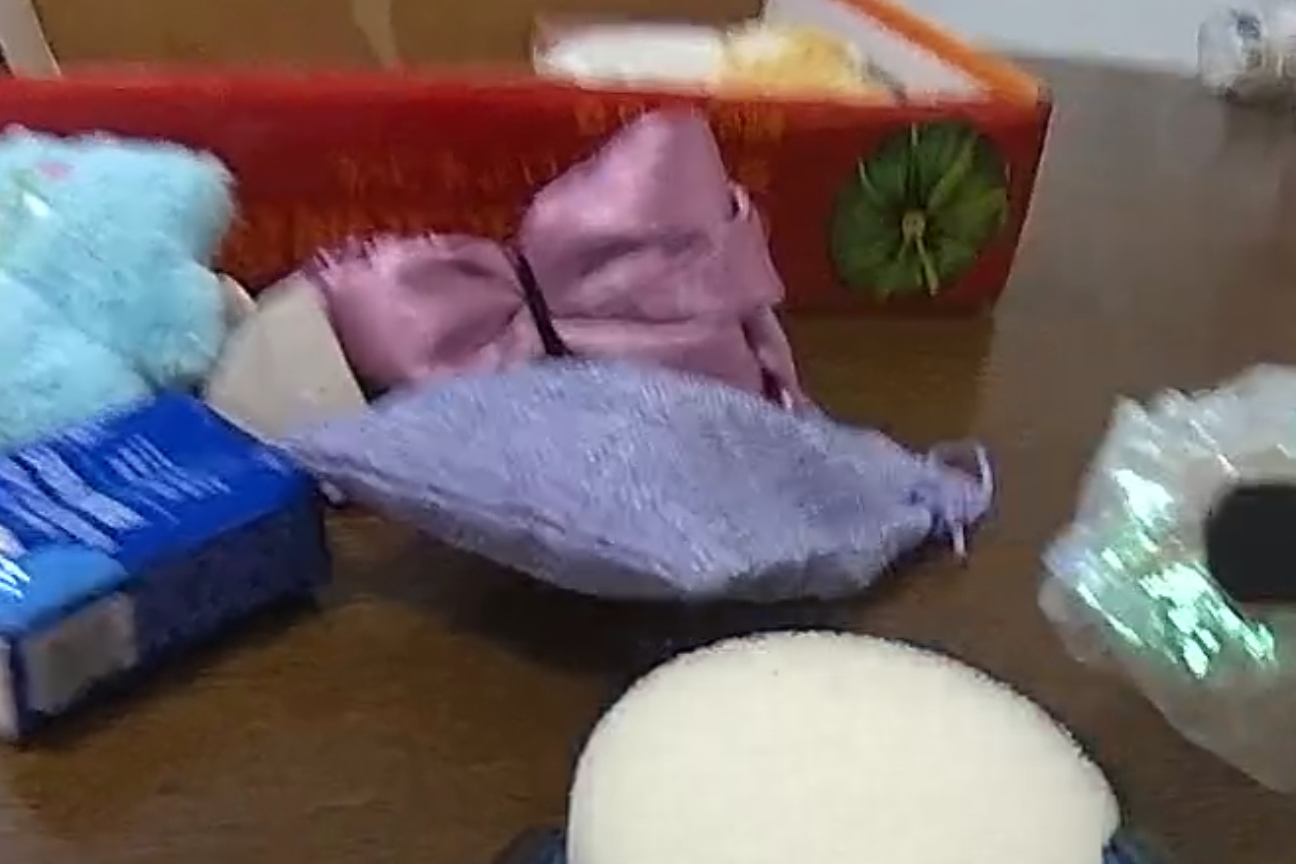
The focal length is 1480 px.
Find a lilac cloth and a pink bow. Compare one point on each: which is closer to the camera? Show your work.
Lilac cloth: at (625, 481), depth ≈ 24.1 cm
Pink bow: at (635, 258), depth ≈ 31.7 cm
Compare the depths: 24.1 < 31.7
Answer: lilac cloth
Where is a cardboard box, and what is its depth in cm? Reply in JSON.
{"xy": [361, 81], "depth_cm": 34.2}
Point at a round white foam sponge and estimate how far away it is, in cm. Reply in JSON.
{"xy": [832, 855], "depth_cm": 13.1}
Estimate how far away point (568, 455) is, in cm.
24.7
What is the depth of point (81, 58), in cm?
49.4
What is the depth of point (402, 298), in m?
0.308
